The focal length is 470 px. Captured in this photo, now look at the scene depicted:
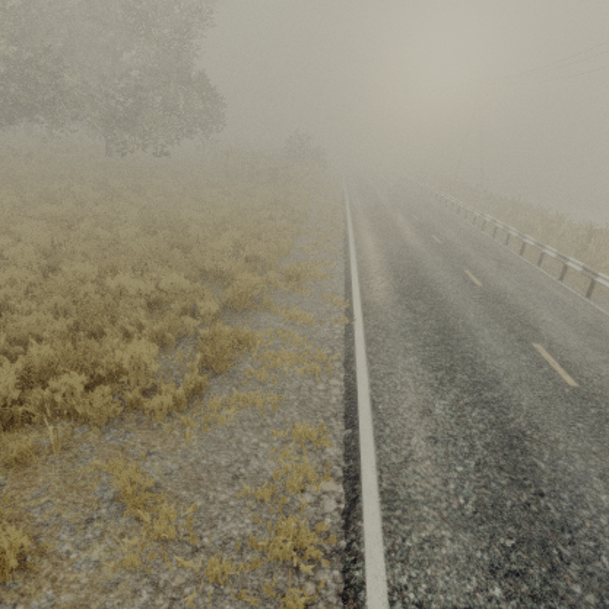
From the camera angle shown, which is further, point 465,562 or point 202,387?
point 202,387

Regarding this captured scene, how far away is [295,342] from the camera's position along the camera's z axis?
8290 mm

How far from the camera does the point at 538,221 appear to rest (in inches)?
992

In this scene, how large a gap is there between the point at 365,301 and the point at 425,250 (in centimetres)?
717

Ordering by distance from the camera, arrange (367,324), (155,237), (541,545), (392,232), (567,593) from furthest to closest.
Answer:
(392,232), (155,237), (367,324), (541,545), (567,593)

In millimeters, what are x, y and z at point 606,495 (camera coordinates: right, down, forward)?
(3401, 2156, 5073)

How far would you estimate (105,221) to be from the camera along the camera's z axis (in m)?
13.4

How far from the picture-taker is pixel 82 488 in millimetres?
4514

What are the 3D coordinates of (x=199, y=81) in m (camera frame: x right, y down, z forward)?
(-5.30, -11.26, 24.34)

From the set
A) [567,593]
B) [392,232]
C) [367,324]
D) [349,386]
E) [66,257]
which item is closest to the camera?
[567,593]

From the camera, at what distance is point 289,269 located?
11711mm

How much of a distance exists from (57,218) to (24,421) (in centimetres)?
1007

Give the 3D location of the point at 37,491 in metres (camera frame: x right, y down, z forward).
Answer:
(-2.52, 1.78, 4.42)

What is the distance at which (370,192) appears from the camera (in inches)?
1374

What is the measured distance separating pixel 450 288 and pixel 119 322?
27.8 ft

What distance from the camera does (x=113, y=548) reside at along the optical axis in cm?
393

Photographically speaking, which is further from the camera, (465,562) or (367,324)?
(367,324)

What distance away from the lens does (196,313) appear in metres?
8.81

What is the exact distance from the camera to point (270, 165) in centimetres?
3104

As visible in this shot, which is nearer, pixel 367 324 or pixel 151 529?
pixel 151 529

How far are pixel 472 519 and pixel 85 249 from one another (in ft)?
31.4

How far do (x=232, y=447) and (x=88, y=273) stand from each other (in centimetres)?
548

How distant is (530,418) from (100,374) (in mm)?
6001
